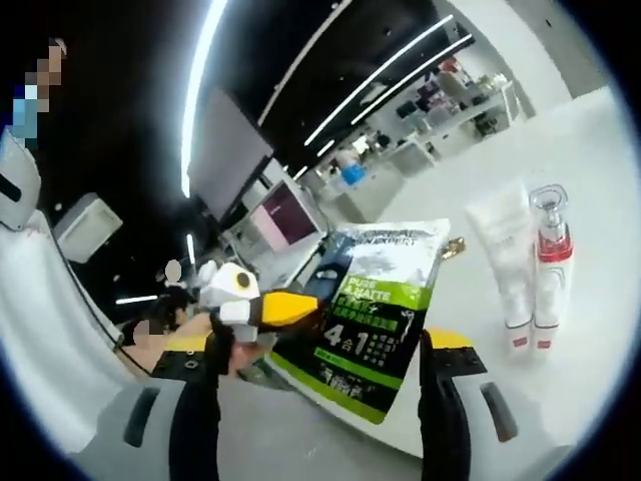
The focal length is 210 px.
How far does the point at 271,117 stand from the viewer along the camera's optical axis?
347.4 cm

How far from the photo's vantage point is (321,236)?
0.72 metres

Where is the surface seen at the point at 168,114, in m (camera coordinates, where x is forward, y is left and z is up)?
(1.579, 1.628, 1.382)

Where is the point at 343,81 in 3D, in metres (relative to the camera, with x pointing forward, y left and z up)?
(3.355, -0.505, 3.194)

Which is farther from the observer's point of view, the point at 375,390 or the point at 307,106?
the point at 307,106

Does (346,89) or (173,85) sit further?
(346,89)

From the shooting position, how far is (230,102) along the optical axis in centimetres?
50.8

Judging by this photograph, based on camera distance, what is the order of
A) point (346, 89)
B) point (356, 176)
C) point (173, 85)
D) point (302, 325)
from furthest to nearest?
1. point (346, 89)
2. point (356, 176)
3. point (173, 85)
4. point (302, 325)

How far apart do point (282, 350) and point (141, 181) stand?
313.8cm

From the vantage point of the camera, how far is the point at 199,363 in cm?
7.0

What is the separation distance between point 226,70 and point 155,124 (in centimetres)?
106.5

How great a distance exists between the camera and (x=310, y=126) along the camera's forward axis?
4.24 meters

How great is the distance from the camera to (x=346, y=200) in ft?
11.06

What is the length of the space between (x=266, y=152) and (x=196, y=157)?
478mm

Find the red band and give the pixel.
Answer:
(552, 249)

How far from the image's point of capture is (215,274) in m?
0.26

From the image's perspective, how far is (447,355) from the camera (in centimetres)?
7.2

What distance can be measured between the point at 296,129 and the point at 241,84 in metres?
2.09
